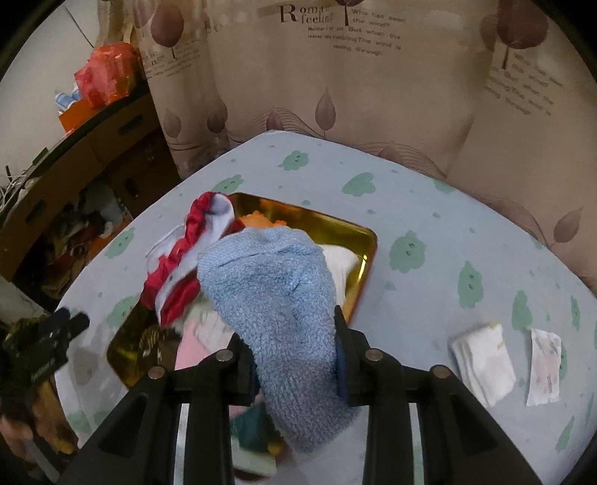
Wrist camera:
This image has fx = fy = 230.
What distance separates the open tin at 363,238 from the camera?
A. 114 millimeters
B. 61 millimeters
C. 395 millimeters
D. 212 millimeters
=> D. 212 millimeters
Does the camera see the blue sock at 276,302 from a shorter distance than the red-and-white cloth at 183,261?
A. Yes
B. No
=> A. Yes
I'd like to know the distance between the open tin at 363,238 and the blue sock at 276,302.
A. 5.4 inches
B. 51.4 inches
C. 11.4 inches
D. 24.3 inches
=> A. 5.4 inches
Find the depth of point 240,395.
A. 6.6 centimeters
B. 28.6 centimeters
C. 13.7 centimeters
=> A. 6.6 centimeters
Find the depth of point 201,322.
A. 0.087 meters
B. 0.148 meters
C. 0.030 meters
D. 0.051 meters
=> B. 0.148 meters
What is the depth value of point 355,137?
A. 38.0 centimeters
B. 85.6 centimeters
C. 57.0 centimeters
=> A. 38.0 centimeters
